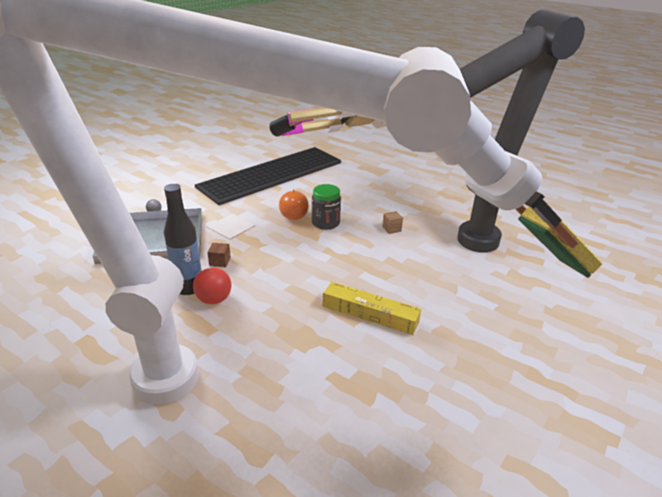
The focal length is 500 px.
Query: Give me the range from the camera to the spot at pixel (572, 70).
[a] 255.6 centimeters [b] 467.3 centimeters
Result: [a]
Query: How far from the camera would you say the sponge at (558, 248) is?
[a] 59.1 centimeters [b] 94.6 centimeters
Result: [a]
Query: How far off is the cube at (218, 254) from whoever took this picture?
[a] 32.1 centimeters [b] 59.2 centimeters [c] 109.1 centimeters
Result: [c]
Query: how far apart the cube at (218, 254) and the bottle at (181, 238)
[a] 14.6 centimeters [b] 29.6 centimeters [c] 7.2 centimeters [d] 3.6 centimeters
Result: [a]
